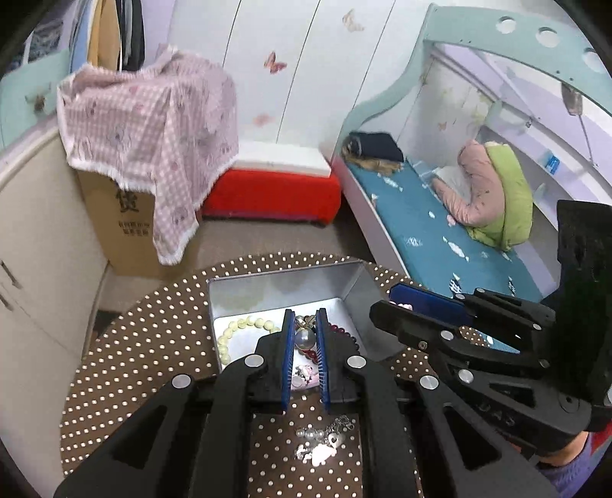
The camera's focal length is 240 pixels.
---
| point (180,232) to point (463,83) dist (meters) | 1.944 |
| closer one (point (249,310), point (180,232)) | point (249,310) |
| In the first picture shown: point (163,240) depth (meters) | 0.611 |
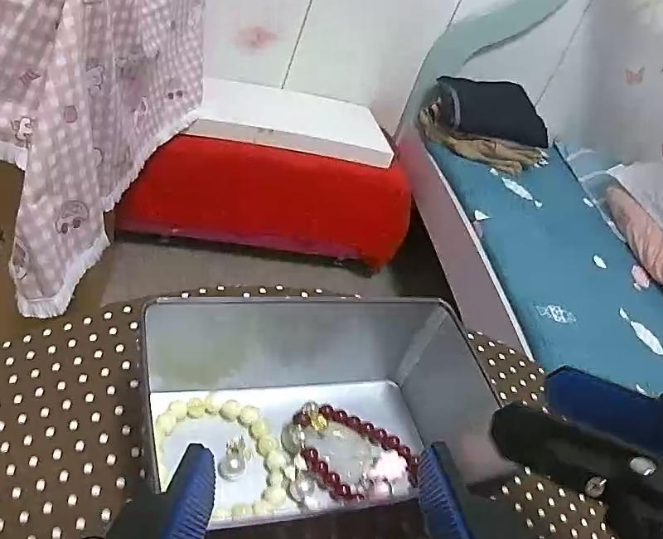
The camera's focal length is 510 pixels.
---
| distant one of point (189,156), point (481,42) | point (481,42) |
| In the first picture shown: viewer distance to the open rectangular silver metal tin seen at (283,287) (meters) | 0.208 |
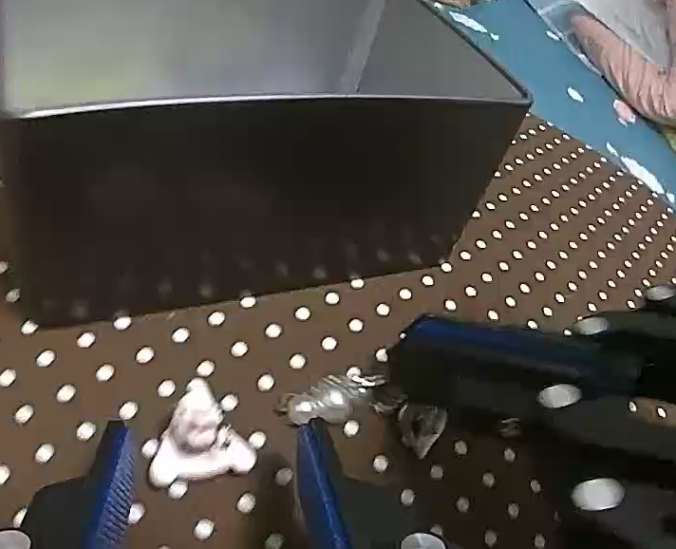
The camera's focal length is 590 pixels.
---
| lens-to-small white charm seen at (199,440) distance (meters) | 0.127 |
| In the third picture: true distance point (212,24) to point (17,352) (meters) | 0.132 |
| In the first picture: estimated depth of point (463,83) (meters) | 1.059 |
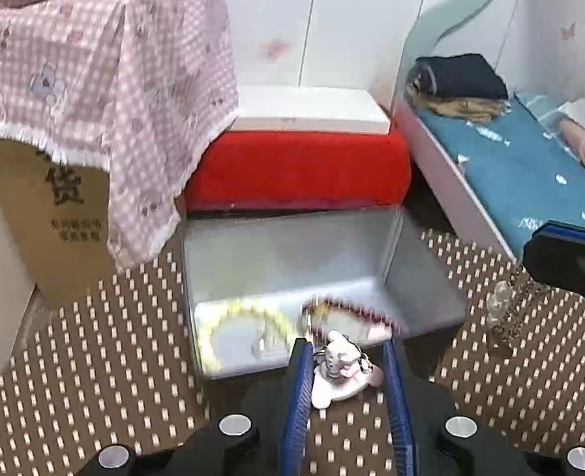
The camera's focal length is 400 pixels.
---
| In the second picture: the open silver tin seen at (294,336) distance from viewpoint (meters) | 0.231 |
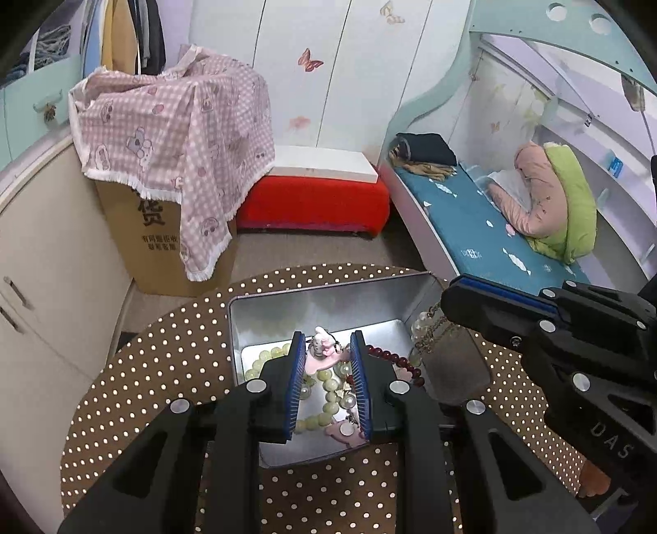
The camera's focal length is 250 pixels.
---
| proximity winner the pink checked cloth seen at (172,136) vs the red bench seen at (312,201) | pink checked cloth |
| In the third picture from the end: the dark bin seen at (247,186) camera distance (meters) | 0.135 |
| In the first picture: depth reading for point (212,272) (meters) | 0.250 |
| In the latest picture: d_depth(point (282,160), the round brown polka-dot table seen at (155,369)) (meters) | 0.952 |
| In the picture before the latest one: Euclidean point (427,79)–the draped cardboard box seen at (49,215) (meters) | 1.226 |
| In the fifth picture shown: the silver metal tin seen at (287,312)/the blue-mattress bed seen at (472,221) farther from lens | blue-mattress bed |
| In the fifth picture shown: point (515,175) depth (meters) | 1.060 |
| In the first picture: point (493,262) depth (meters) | 1.010 |
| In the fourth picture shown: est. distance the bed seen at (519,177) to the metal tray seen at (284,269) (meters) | 1.011 |
